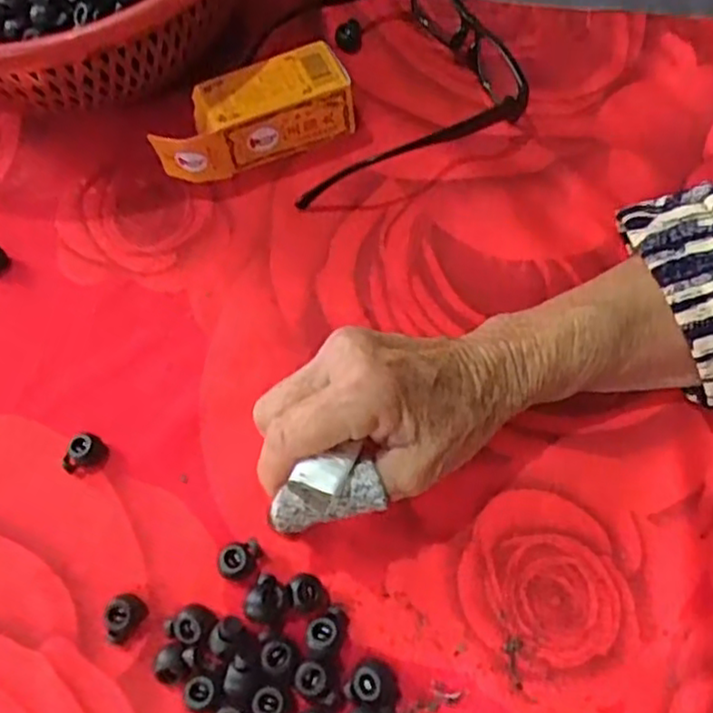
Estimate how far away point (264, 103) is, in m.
0.389
